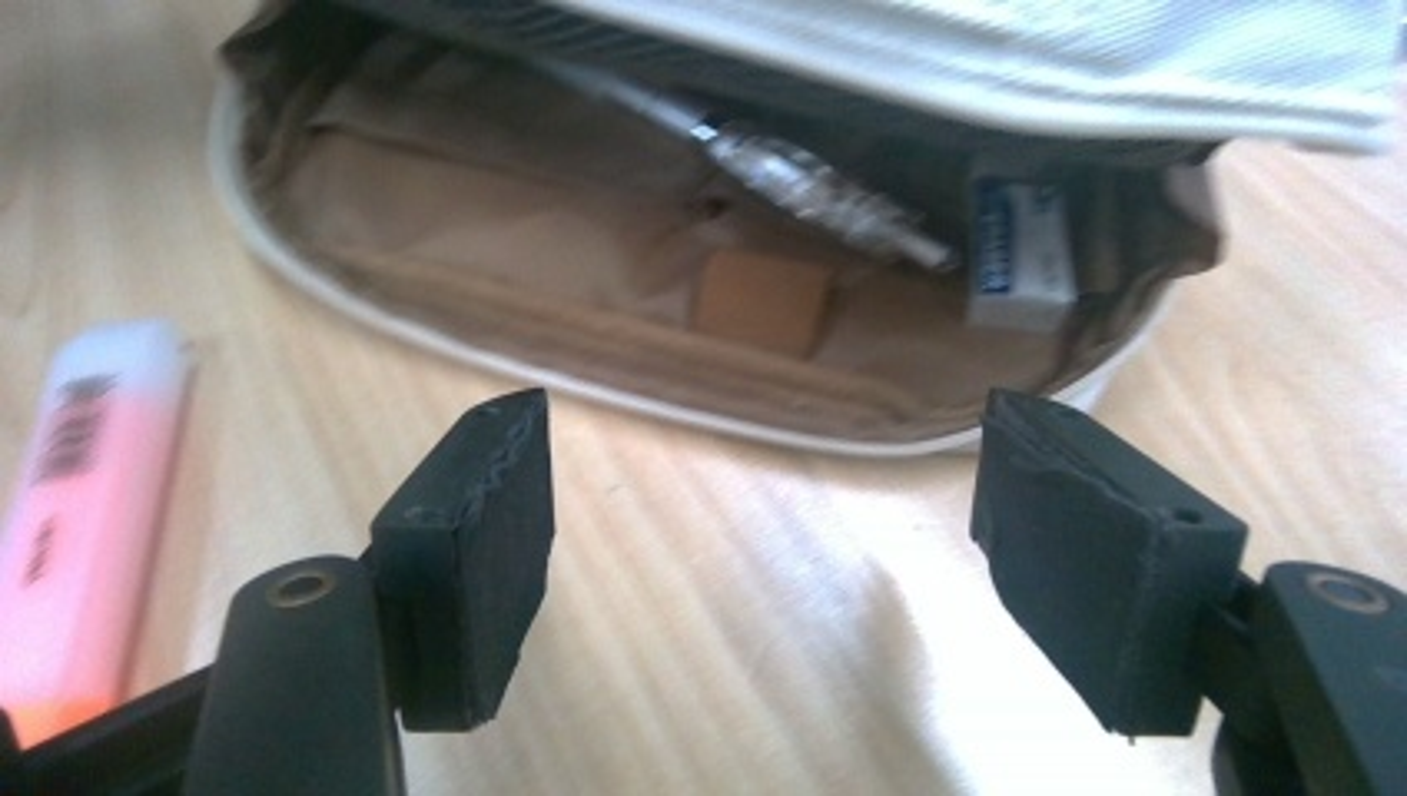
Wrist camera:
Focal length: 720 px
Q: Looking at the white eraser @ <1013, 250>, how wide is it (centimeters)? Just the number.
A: 2
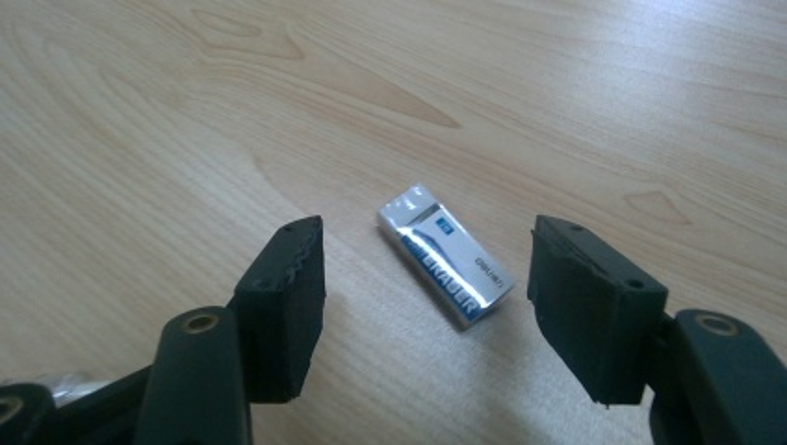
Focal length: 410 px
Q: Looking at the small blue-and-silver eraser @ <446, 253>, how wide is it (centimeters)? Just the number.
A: 2
